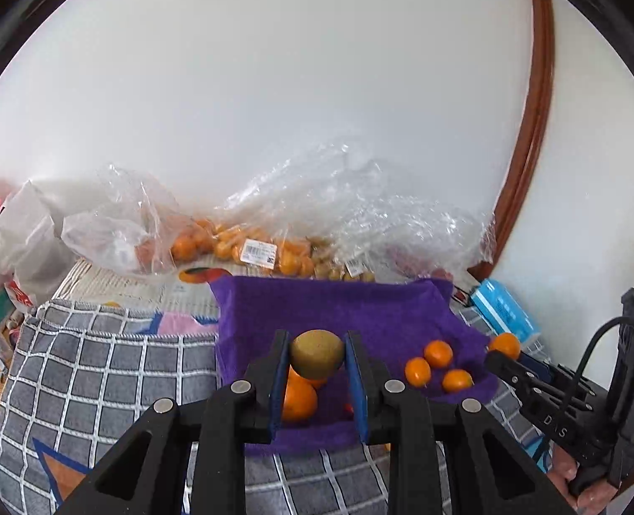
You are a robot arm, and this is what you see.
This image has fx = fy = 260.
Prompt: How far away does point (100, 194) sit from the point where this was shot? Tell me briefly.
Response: 21.1 centimeters or so.

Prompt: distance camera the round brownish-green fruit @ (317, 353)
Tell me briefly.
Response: Looks like 10.4 centimeters.

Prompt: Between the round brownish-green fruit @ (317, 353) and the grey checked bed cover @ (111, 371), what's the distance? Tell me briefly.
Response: Roughly 23.4 centimeters in a straight line.

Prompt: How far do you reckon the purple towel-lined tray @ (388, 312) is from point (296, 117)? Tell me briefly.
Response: About 36.1 centimeters, straight-line.

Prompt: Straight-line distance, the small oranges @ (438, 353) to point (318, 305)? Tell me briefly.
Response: Around 17.6 centimeters.

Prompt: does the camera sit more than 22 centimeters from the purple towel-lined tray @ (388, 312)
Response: yes

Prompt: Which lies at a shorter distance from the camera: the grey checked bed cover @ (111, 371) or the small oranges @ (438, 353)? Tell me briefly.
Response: The grey checked bed cover, I think.

